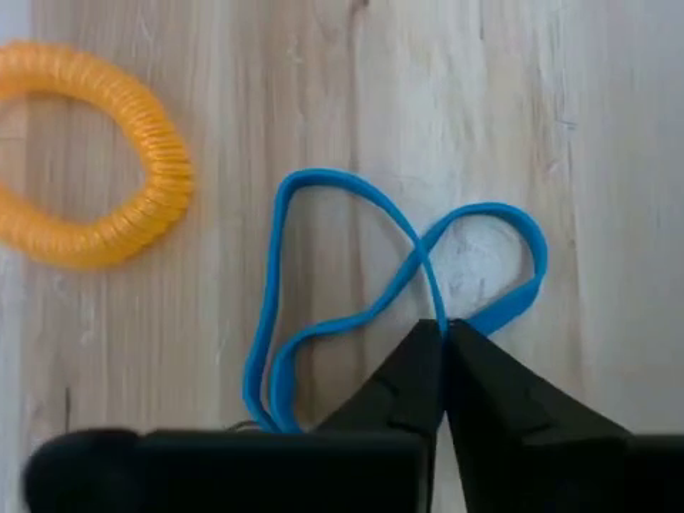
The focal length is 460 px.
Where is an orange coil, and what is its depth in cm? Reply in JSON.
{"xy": [17, 69], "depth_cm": 9.8}
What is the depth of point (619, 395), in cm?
10.7
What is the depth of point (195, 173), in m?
0.10
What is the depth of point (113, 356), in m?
0.10
